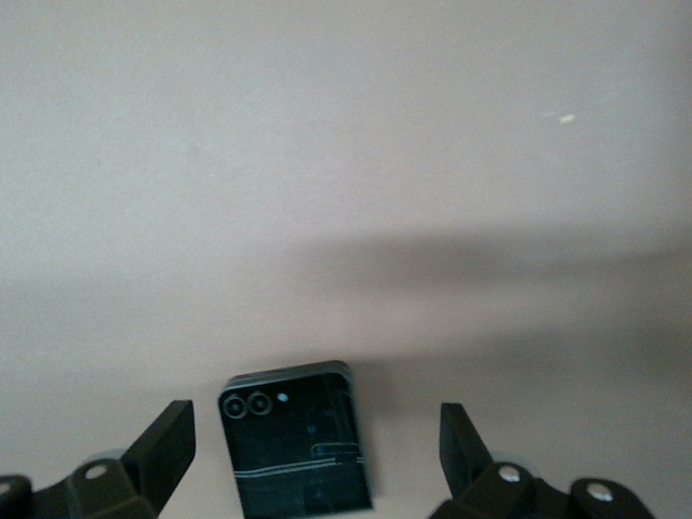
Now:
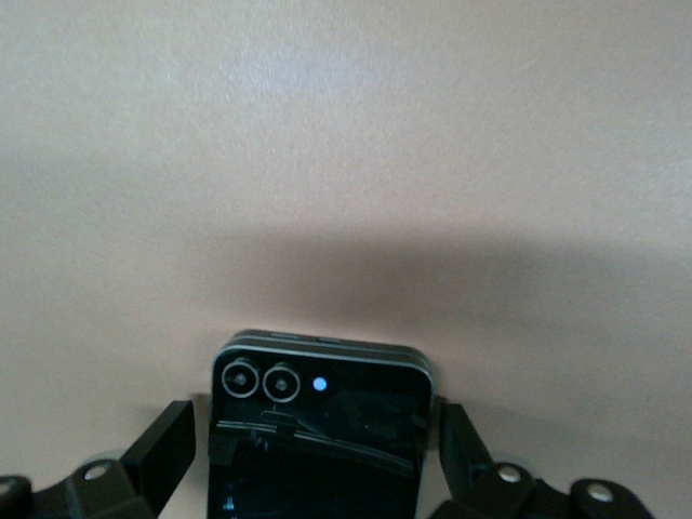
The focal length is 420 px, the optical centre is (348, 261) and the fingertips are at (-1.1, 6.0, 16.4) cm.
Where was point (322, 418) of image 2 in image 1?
[290, 418]
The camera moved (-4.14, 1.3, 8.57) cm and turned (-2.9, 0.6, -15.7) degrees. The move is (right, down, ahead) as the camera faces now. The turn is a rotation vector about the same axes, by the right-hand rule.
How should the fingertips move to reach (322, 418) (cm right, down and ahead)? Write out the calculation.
Match in image 1: (290, 418)
Lens distortion: small
Corrected for the turn = (290, 418) rotated by (2.9, -0.6, 15.7) degrees = (250, 373)
Parallax in x = 250 − 322 = -72 px
Pixels from centre = 250 − 348 = -98 px
Depth = (focal length × move right − pixels from centre × move ahead) / parallax = (420 × (-4.14) − (-98) × 8.57) / (-72) = (-1738.8 − (-839.86)) / (-72) = -898.94 / (-72) = 12.5 cm
Right of the camera = (x − centre x) × depth / focal length = (322 − 348) × 12.5 / 420 = -0.8 cm
Down from the camera = (y − centre y) × depth / focal length = (418 − 261) × 12.5 / 420 = 4.7 cm
From the fingertips = (right, down, depth) − fingertips = (-0.8, 4.7, 12.5) − (-1.1, 6.0, 16.4) = (0.3, -1.3, -3.9) cm
Would closing now pinch that exact spot? maybe
